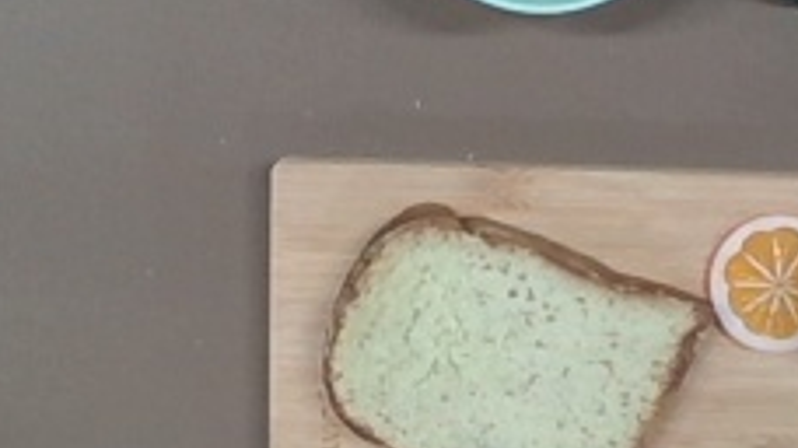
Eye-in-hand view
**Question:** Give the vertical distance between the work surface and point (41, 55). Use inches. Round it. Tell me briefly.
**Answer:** It's 0 inches up.

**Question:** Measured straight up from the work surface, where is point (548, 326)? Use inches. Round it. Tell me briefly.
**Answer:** Its height is 1 inch.

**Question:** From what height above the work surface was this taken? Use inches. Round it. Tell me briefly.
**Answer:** It's 22 inches up.

